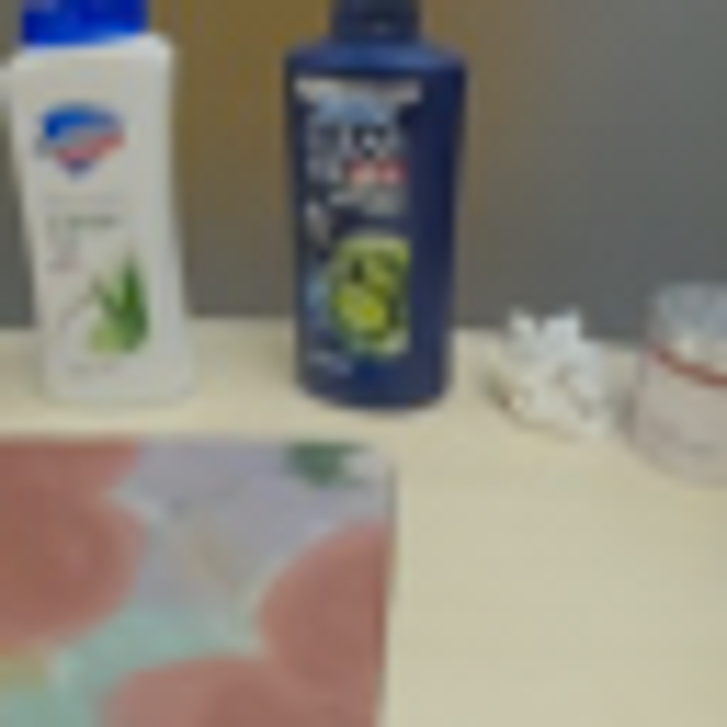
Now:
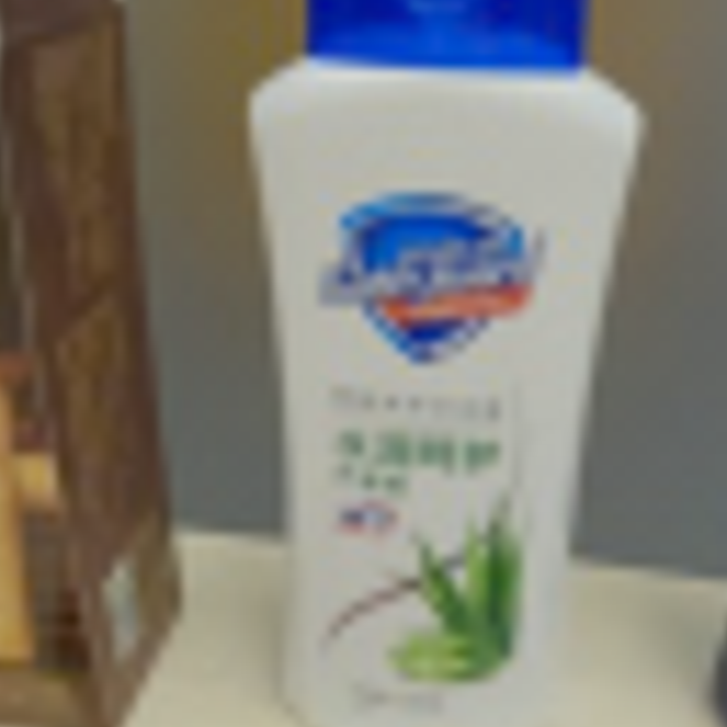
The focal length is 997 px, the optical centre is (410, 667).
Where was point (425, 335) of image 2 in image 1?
[78, 165]
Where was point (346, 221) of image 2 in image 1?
[40, 119]
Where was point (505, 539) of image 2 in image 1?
[133, 266]
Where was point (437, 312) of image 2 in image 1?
[82, 153]
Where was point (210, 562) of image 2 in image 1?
[19, 344]
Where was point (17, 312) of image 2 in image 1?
out of view
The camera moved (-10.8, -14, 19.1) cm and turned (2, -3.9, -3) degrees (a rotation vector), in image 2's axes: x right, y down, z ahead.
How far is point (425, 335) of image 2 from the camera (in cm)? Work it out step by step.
Same point in image 1: (78, 165)
Lens distortion: too large to triangulate
Depth by eye ~ 19.6 cm
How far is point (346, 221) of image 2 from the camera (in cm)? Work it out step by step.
Same point in image 1: (40, 119)
Lens distortion: too large to triangulate
Depth by eye ~ 18.1 cm
